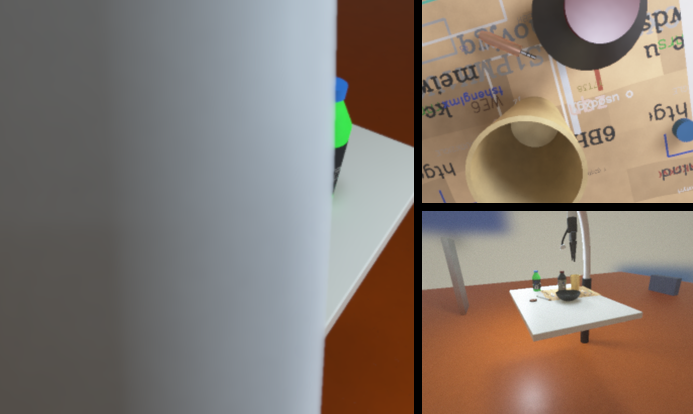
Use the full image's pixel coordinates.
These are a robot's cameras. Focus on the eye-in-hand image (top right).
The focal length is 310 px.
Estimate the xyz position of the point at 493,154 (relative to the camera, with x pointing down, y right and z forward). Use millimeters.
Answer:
(39, -47, 220)

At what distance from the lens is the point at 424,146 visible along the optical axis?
0.944 feet

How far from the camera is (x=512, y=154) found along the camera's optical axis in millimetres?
256

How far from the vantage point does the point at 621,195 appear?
303mm

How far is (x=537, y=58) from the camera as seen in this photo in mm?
275

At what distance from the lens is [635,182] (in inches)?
11.85

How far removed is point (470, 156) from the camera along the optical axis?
0.17 metres

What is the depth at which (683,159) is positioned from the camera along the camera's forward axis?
0.976 ft

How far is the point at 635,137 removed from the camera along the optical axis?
292 mm

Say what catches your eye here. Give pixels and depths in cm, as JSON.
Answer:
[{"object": "cup", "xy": [527, 166], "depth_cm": 25.0}, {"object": "plug", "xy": [504, 44], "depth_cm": 26.3}, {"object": "cap", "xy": [685, 129], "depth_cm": 28.0}, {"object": "bottle", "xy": [589, 7], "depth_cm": 13.4}]
